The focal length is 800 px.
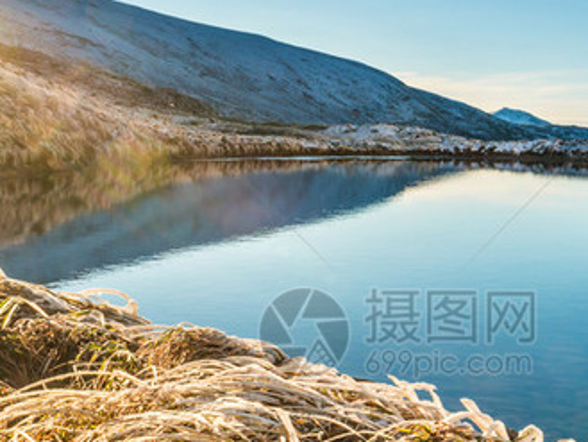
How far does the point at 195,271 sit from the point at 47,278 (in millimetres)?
1997

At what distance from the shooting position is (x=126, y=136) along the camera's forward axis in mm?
30813

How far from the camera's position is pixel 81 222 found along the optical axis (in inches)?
621

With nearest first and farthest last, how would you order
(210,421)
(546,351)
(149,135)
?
(210,421)
(546,351)
(149,135)

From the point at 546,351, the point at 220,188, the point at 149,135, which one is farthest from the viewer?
the point at 149,135

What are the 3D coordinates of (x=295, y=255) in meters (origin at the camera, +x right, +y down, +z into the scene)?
(0.07, 0.59, 13.41)

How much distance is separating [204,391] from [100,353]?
3.73 ft

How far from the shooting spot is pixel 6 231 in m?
14.1

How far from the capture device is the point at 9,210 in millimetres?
16445

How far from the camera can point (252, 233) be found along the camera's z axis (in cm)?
1552

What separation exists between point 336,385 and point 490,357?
18.4 feet

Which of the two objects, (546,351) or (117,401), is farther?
(546,351)

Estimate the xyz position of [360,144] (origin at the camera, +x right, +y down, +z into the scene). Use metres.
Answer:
(5.22, -5.64, 62.04)

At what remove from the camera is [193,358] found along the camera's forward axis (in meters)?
3.20

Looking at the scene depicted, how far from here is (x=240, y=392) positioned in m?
2.36

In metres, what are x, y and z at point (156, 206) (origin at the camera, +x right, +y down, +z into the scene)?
(-3.05, -0.24, 19.08)

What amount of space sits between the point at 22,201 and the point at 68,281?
7727 mm

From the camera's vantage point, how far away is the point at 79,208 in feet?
57.9

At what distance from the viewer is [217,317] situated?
30.0 feet

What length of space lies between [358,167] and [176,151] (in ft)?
28.4

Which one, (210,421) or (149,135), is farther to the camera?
(149,135)

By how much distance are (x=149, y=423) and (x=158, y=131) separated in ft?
121
